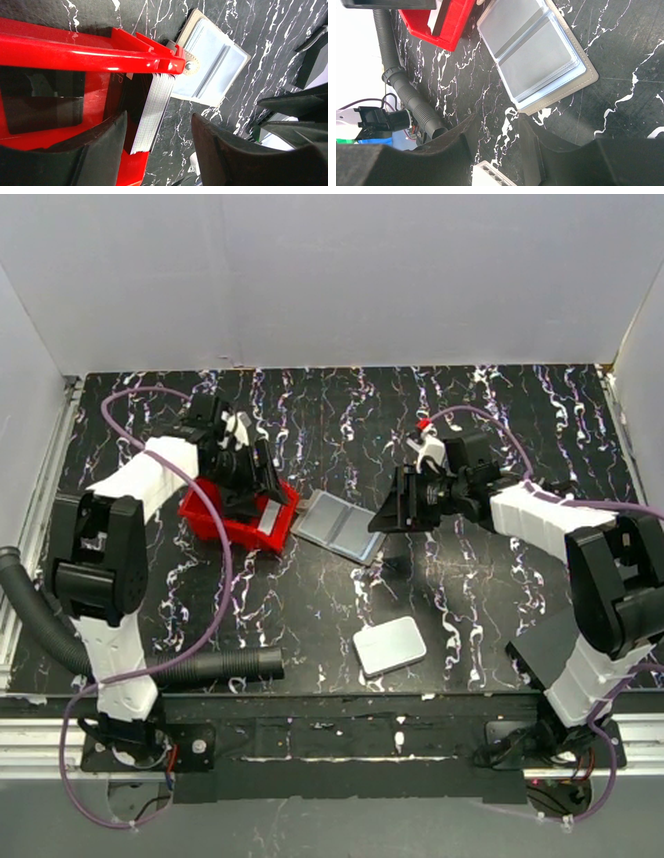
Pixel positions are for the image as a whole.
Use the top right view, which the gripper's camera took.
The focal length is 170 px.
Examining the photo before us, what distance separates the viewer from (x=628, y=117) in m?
0.145

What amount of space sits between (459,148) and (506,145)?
0.630 ft

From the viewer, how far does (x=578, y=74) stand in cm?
15.8

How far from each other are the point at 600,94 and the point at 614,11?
0.236 ft

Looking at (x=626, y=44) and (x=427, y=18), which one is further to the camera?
(x=427, y=18)

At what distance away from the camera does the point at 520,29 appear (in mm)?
193

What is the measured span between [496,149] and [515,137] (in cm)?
5.2

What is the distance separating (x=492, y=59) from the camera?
0.250 m

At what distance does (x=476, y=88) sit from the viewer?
287 millimetres

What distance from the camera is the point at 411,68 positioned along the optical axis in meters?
0.486

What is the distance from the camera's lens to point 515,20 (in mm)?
196

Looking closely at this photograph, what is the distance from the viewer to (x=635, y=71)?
13.7 cm

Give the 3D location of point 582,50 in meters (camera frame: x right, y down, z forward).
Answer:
(0.078, -0.042, 0.158)

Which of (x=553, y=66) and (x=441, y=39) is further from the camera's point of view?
(x=441, y=39)

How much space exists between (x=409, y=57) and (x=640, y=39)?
521mm

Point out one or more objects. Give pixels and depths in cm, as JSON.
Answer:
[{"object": "card holder", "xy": [537, 58], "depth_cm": 18.3}]

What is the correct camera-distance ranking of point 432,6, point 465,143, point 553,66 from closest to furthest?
point 465,143 < point 553,66 < point 432,6

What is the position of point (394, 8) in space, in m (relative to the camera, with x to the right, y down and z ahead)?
(-0.118, -0.096, 0.184)
